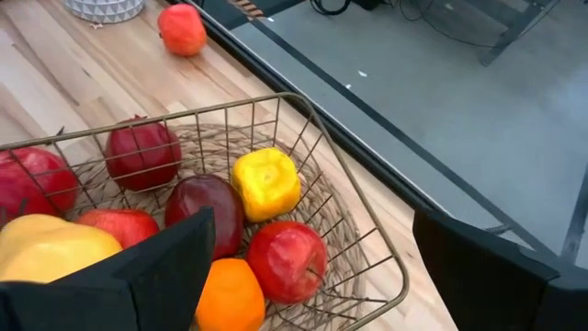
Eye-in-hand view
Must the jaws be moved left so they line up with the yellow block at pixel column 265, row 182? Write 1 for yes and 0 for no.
1

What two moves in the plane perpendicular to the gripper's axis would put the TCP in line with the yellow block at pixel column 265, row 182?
left 3.9 cm, down 6.9 cm

